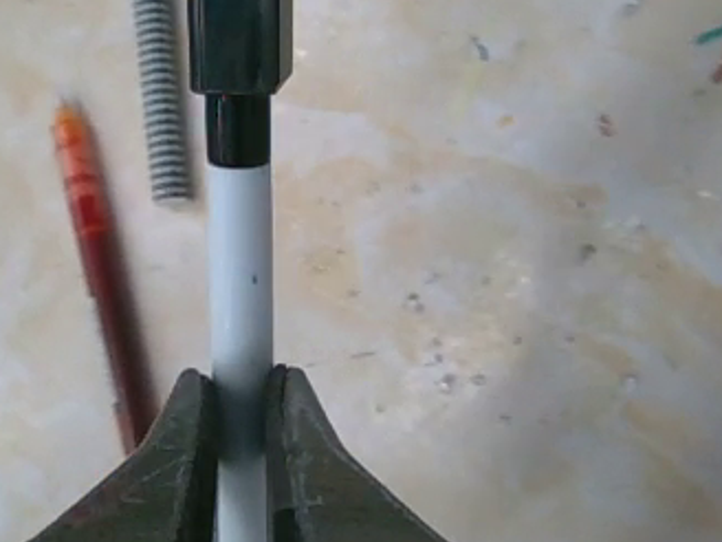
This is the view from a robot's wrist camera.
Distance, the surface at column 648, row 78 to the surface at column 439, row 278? 64 mm
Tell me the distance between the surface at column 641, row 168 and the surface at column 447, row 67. 51 mm
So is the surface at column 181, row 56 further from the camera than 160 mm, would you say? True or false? True
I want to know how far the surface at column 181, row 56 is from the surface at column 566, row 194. 114 mm
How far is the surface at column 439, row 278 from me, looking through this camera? 228 mm
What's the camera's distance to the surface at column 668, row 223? 209 mm
